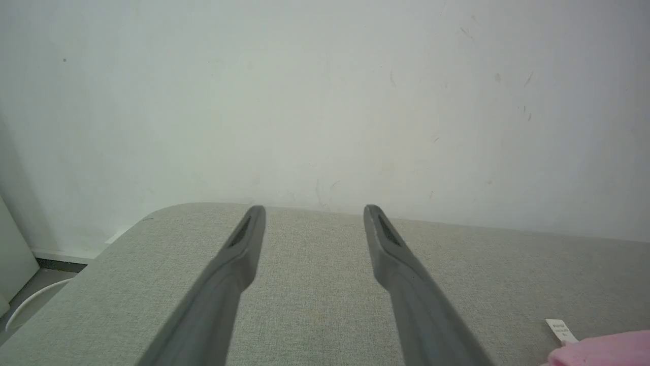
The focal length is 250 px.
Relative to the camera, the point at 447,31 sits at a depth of 43.7 cm.
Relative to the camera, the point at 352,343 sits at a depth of 21.6 cm.
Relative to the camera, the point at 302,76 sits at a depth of 47.6 cm.
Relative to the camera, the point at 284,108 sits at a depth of 50.2 cm.
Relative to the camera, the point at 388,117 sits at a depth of 50.4 cm.
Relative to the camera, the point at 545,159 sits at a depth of 53.3 cm.
